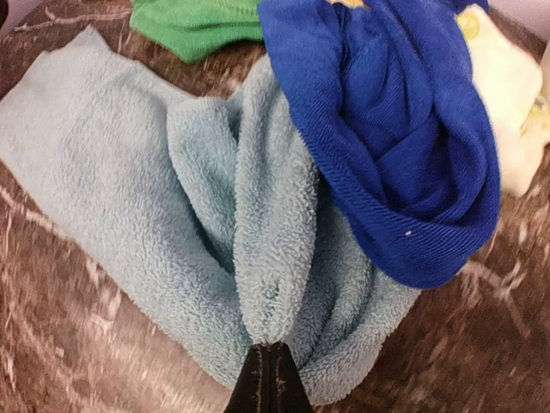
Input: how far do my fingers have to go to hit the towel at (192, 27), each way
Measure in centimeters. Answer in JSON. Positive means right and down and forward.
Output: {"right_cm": -6.1, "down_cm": -13.0, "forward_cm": 18.1}
